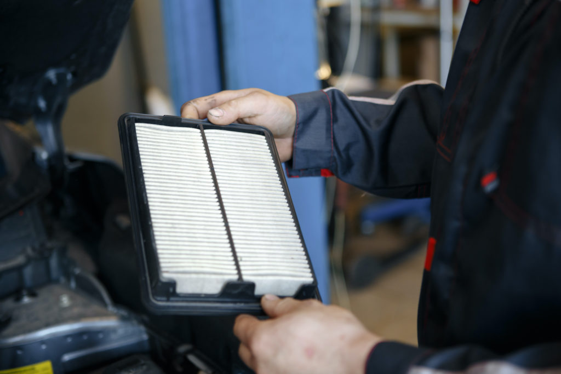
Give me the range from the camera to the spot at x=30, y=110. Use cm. 120.4 cm.
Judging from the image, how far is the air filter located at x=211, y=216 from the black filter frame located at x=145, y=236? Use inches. 3.3 in.
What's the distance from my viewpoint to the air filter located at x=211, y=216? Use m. 0.845 m.
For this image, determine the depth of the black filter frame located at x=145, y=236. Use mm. 808 mm.
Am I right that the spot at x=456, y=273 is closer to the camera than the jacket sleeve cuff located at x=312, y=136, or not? Yes.
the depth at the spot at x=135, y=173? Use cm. 84.6 cm.
